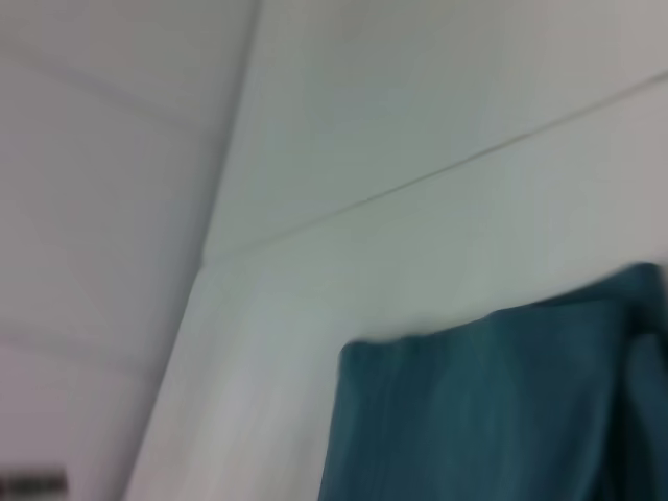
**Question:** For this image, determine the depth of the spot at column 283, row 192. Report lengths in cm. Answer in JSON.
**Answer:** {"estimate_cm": 78.4}

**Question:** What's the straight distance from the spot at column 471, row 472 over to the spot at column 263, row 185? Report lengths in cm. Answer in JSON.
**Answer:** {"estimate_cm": 55.2}

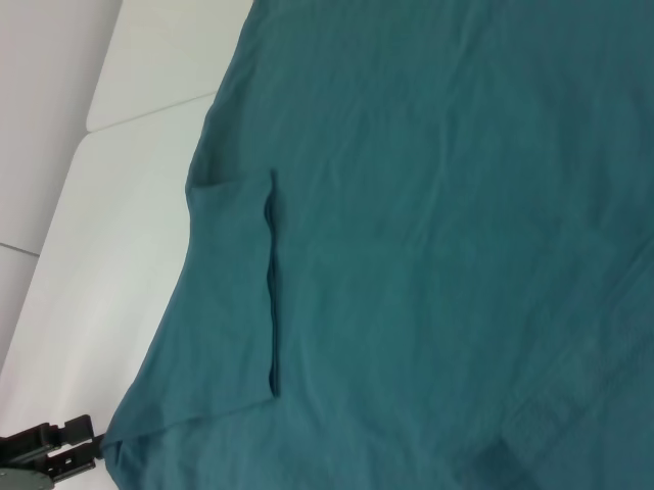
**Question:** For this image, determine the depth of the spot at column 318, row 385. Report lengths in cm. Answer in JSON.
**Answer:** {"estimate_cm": 39.0}

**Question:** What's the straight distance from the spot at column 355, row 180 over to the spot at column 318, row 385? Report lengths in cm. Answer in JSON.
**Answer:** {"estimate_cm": 14.1}

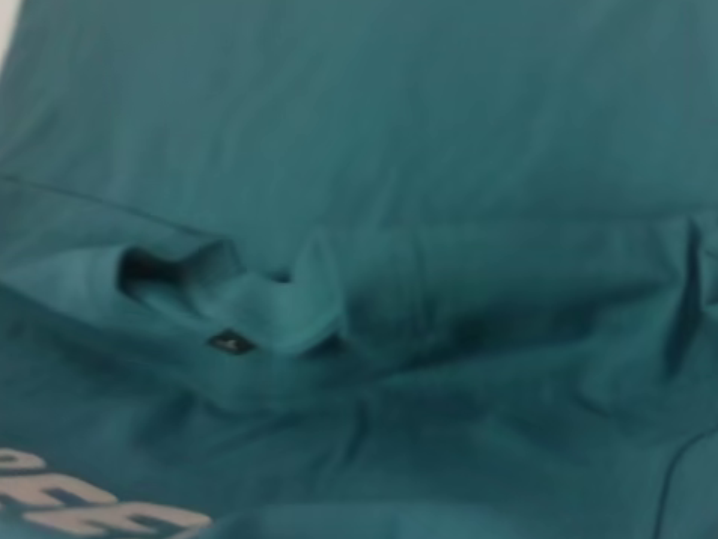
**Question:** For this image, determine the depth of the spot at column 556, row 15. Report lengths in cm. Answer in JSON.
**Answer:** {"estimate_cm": 40.3}

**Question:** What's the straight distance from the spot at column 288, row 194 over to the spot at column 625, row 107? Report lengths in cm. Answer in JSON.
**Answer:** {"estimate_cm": 16.1}

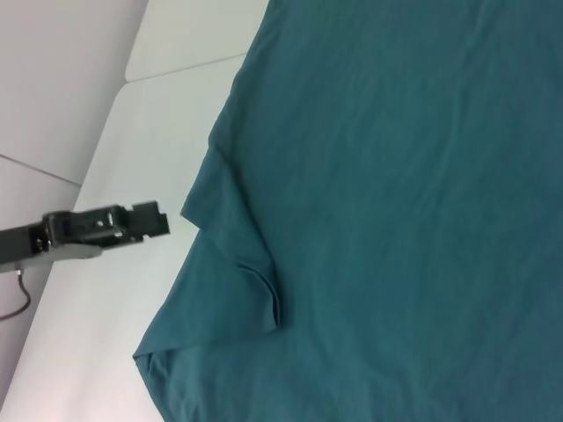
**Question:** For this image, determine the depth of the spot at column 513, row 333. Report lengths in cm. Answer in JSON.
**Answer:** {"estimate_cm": 29.5}

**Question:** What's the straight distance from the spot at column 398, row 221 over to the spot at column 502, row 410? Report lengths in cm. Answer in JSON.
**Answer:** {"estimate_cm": 13.6}

